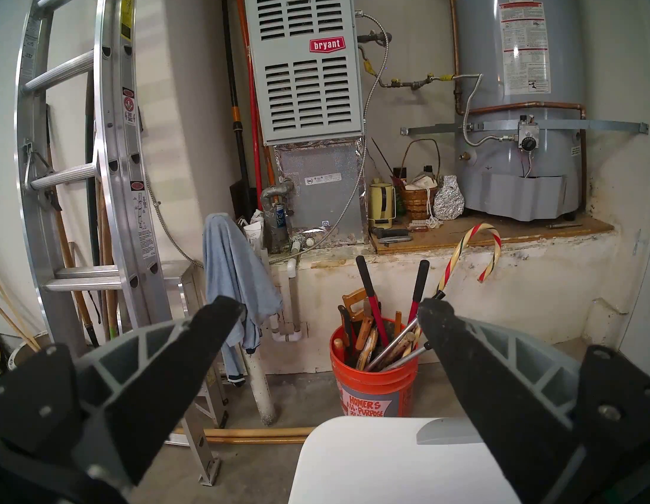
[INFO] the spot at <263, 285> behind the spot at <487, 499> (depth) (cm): 69.0
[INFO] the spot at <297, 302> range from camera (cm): 119.6
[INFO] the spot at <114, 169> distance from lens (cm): 65.4
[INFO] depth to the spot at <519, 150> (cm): 106.2
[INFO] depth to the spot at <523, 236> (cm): 111.2
